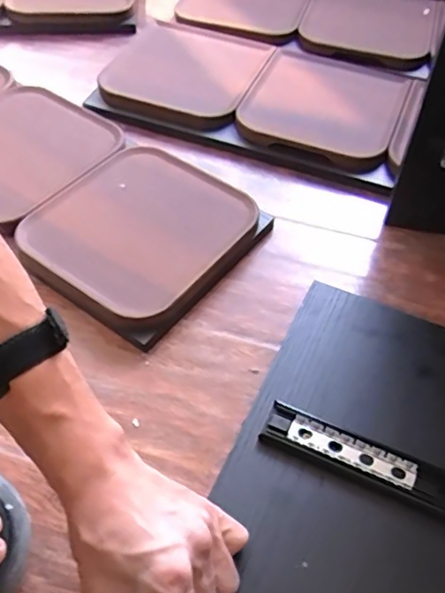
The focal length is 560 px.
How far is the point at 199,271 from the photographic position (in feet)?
1.810

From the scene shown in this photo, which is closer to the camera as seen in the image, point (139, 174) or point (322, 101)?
point (139, 174)

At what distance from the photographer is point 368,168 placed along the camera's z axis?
2.154ft

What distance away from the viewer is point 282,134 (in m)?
0.673

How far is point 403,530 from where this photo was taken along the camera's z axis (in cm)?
40.4

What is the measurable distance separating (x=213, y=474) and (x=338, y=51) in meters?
0.611

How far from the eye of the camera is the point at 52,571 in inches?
16.24

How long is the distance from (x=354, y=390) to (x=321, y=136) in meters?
0.343

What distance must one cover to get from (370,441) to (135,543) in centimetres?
19.6

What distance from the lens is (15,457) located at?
18.39 inches

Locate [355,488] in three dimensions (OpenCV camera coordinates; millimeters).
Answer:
(101, 145, 420)

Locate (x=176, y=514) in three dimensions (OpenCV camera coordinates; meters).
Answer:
(-0.029, 0.137, 0.354)

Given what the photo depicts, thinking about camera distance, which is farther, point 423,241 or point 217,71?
point 217,71

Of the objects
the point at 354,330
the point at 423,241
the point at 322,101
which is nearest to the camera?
the point at 354,330

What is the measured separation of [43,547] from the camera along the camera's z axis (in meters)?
0.424

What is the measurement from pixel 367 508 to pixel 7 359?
10.78 inches

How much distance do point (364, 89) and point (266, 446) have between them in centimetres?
50.8

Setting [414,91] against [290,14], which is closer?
[414,91]

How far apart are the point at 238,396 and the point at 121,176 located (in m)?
0.297

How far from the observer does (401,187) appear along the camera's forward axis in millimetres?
619

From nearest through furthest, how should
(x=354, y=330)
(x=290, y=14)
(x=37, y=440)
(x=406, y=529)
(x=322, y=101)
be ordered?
(x=37, y=440) < (x=406, y=529) < (x=354, y=330) < (x=322, y=101) < (x=290, y=14)

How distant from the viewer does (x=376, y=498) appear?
16.39 inches

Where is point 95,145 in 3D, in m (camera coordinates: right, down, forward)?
(-0.149, -0.178, 0.676)
